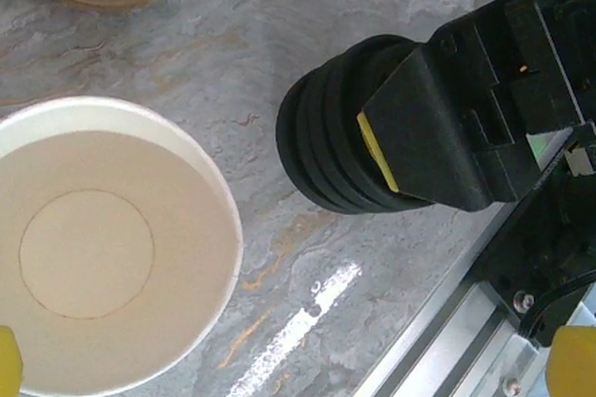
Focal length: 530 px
> If the metal rail seen at (472, 374) tows the empty white paper cup seen at (81, 239) behind it, which way is the pair heading in the image, right or left?
right
> Asked which side of the metal rail seen at (472, 374) the empty white paper cup seen at (81, 239) is on, which answer would be a lie, right or left?
right
